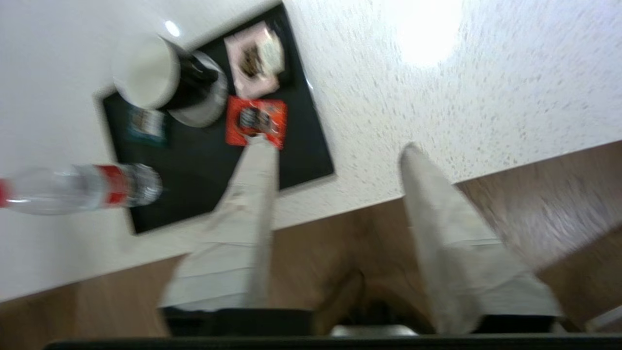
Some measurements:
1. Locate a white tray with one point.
Can't see any white tray
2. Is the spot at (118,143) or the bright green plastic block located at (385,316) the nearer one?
Not in frame
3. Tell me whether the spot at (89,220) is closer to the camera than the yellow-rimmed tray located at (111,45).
Not in this picture
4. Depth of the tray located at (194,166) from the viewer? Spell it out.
Four hundred ninety-two millimetres
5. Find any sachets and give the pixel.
(256,122)
